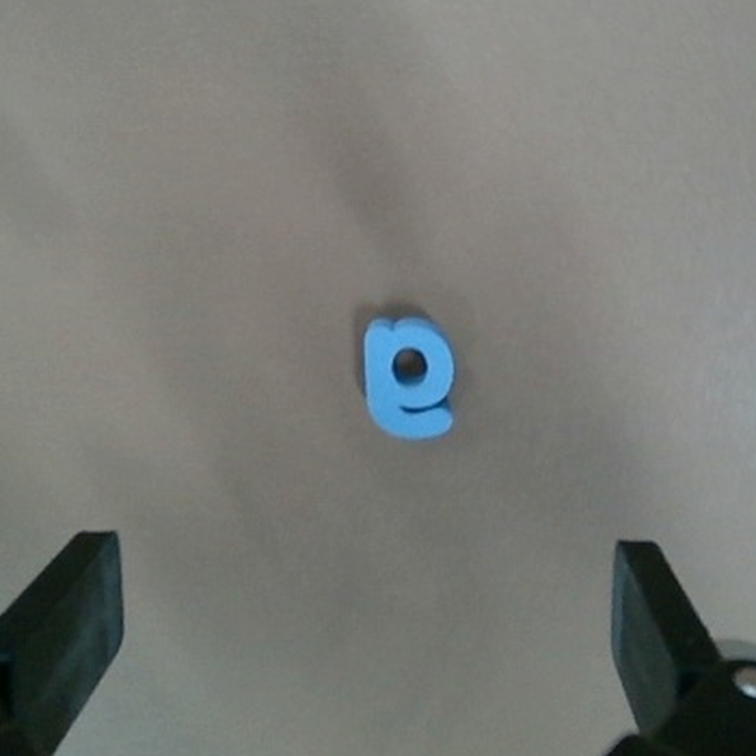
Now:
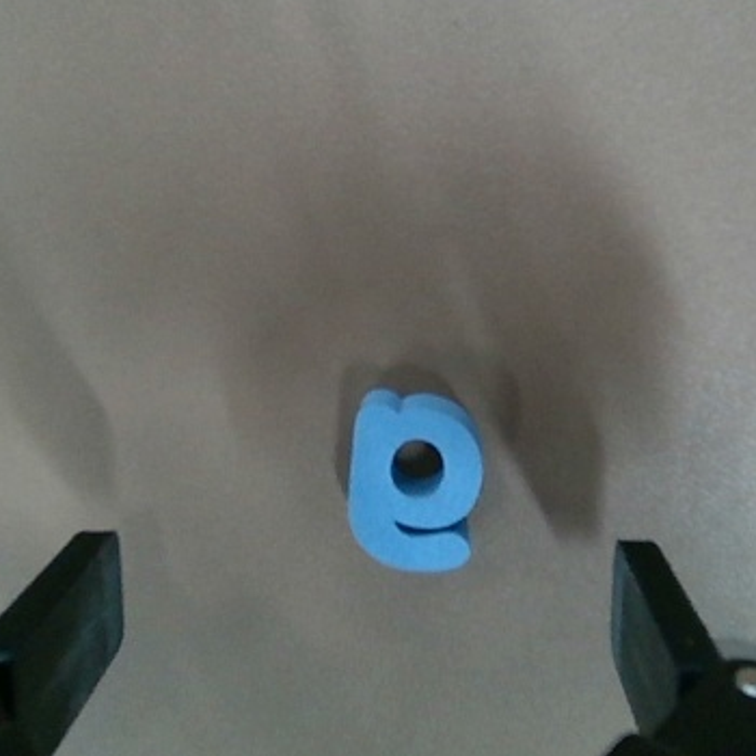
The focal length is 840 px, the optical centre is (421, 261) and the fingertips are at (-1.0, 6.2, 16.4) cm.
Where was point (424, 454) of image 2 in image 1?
[414, 359]
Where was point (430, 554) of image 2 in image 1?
[425, 425]
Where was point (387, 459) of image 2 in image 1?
[389, 364]
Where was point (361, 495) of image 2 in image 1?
[375, 390]
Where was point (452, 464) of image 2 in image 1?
[433, 361]
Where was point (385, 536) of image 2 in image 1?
[393, 417]
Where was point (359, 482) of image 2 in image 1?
[373, 380]
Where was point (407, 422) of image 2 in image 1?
[399, 336]
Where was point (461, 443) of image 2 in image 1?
[437, 346]
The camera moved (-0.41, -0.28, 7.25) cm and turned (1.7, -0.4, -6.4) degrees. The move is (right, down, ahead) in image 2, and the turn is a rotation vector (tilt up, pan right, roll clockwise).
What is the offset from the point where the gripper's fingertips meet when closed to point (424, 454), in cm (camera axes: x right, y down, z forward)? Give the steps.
Same point in image 1: (414, 359)
Lens distortion: small
Corrected for the turn = (414, 359) rotated by (-1.7, 0.4, 6.4) degrees = (408, 383)
Disparity in y = 383 − 454 = -71 px
Pixels from centre = 383 − 261 = 122 px
Depth = (focal length × move down − pixels from centre × move ahead) ÷ disparity = (840 × (-0.28) − 122 × 7.25) ÷ (-71) = (-235.2 − 884.5) ÷ (-71) = -1119.7 ÷ (-71) = 15.8 cm
Right of the camera = (x − centre x) × depth ÷ focal length = (424 − 421) × 15.8 ÷ 840 = 0.1 cm
Down from the camera = (y − centre y) × depth ÷ focal length = (454 − 261) × 15.8 ÷ 840 = 3.6 cm
From the fingertips = (right, down, depth) − fingertips = (0.1, 3.6, 15.8) − (-1.0, 6.2, 16.4) = (1.1, -2.6, -0.6) cm
Is that point where the fingertips would close? no
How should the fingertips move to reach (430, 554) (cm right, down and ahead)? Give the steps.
Same point in image 1: (425, 425)
Lens distortion: small
Corrected for the turn = (425, 425) rotated by (-1.7, 0.4, 6.4) degrees = (411, 451)
Disparity in y = 451 − 554 = -103 px
Pixels from centre = 451 − 261 = 190 px
Depth = (focal length × move down − pixels from centre × move ahead) ÷ disparity = (840 × (-0.28) − 190 × 7.25) ÷ (-103) = (-235.2 − 1377.5) ÷ (-103) = -1612.7 ÷ (-103) = 15.7 cm
Right of the camera = (x − centre x) × depth ÷ focal length = (430 − 421) × 15.7 ÷ 840 = 0.2 cm
Down from the camera = (y − centre y) × depth ÷ focal length = (554 − 261) × 15.7 ÷ 840 = 5.5 cm
From the fingertips = (right, down, depth) − fingertips = (0.2, 5.5, 15.7) − (-1.0, 6.2, 16.4) = (1.2, -0.7, -0.7) cm
Is that point where the fingertips would close? yes
